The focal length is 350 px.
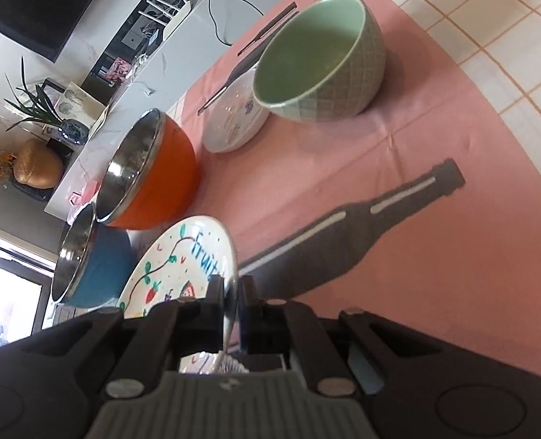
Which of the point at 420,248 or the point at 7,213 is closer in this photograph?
the point at 420,248

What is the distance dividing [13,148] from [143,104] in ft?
3.83

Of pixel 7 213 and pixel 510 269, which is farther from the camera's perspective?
pixel 7 213

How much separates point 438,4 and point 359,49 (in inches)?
4.08

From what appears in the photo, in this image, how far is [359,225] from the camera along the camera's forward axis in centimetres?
19.3

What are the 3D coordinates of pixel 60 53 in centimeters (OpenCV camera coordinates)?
(-99.5, -79.5, 138.2)

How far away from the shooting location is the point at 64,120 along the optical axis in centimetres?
168.2

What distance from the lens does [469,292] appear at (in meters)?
0.14

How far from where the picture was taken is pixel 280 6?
385 millimetres

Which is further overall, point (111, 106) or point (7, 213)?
point (7, 213)

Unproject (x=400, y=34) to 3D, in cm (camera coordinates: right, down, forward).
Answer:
(9.7, -13.0, 22.3)

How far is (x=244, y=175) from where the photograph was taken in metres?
0.29

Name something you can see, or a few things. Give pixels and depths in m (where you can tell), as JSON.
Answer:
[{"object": "pink mat", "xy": [406, 236], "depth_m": 0.169}, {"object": "small white plate", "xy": [235, 116], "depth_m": 0.342}, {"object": "green bowl", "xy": [324, 63]}]

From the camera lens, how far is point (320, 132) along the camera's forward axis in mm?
245

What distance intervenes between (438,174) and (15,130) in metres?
2.40

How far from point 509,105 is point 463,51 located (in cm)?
5.3

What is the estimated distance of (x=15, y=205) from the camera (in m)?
2.03

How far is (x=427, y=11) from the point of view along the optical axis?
209mm
